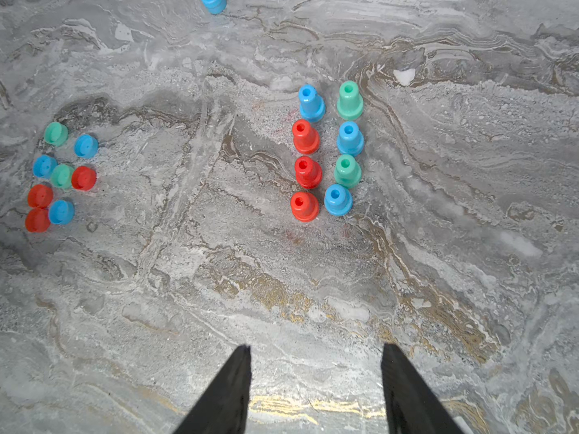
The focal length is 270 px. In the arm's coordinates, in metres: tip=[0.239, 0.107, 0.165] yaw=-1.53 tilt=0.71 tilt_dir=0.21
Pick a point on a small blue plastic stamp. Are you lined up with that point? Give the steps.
Small blue plastic stamp: pixel (312, 103)
Going straight down, the gripper lands at: (346, 309)
Error right in the image ≈ -0.027 m
Error up in the image ≈ 0.174 m
Image right, in the arm's axes = (cos(yaw), sin(yaw)) = (cos(-1.53), sin(-1.53)) = (0.041, -0.999)
Image up, in the arm's axes = (-sin(yaw), cos(yaw)) = (0.999, 0.041)
Move = error right × image right + error up × image up = -0.027 × (0.041, -0.999) + 0.174 × (0.999, 0.041) = (0.173, 0.034) m
New position = tip + move = (0.239, 0.107) + (0.173, 0.034) = (0.412, 0.141) m
Distance to move = √(0.173² + 0.034²) = 0.176 m
Lined up (within 0.02 m)? 0.176 ≥ 0.02, so no
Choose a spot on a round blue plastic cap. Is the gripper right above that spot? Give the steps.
Round blue plastic cap: pixel (337, 195)
Going straight down, the gripper lands at: (346, 309)
Error right in the image ≈ -0.004 m
Error up in the image ≈ 0.091 m
Image right, in the arm's axes = (cos(yaw), sin(yaw)) = (cos(-1.53), sin(-1.53)) = (0.041, -0.999)
Image up, in the arm's axes = (-sin(yaw), cos(yaw)) = (0.999, 0.041)
Move = error right × image right + error up × image up = -0.004 × (0.041, -0.999) + 0.091 × (0.999, 0.041) = (0.091, 0.008) m
New position = tip + move = (0.239, 0.107) + (0.091, 0.008) = (0.330, 0.115) m
Distance to move = √(0.091² + 0.008²) = 0.091 m
Lined up (within 0.02 m)? 0.091 ≥ 0.02, so no
